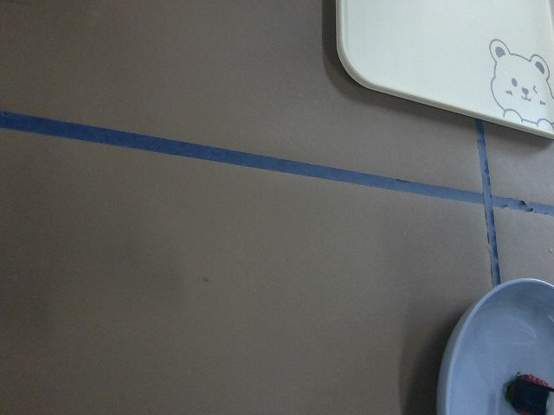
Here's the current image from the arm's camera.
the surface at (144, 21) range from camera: 26.6 centimetres
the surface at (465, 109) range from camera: 35.8 centimetres
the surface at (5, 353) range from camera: 20.0 centimetres
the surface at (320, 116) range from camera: 30.8 centimetres
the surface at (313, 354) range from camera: 26.6 centimetres
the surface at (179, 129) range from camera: 26.0 centimetres
